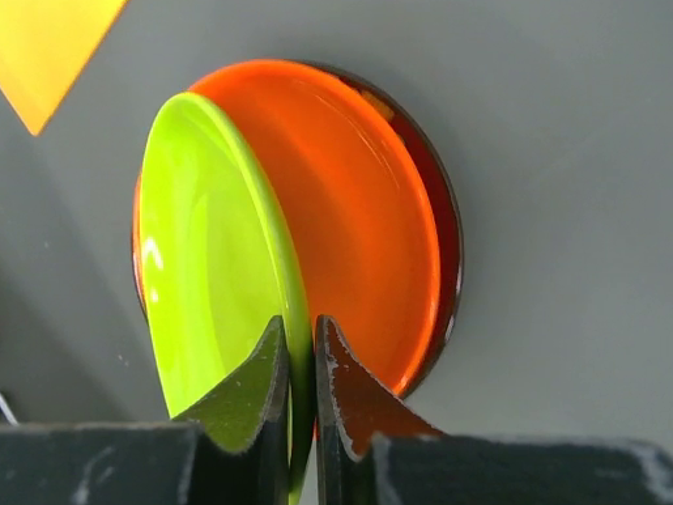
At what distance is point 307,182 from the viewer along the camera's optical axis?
18.1cm

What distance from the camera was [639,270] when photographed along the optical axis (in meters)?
0.182

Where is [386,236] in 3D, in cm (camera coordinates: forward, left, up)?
(17.8, -1.7, 0.6)

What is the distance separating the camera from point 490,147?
0.197m

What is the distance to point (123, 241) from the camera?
273 mm

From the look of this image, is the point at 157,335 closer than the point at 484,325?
No

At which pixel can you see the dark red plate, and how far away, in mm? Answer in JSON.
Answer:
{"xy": [448, 253], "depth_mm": 178}

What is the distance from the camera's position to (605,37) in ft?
0.591

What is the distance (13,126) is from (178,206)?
16.5 cm

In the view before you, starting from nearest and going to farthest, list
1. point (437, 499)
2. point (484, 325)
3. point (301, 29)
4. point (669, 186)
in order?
point (437, 499)
point (669, 186)
point (484, 325)
point (301, 29)

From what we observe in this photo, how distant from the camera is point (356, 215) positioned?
0.584 feet

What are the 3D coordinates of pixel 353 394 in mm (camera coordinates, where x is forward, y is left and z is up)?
(89, -3, -25)

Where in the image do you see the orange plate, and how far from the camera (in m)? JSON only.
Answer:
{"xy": [360, 213], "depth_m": 0.178}

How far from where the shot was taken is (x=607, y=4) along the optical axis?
179 millimetres

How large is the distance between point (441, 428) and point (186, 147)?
6.06 inches

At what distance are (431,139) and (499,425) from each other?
11.7cm

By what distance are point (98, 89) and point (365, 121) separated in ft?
0.566

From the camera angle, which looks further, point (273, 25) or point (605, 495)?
point (273, 25)

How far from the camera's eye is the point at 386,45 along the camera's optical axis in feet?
0.689

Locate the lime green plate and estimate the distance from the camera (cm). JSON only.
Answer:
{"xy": [209, 253], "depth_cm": 20.7}
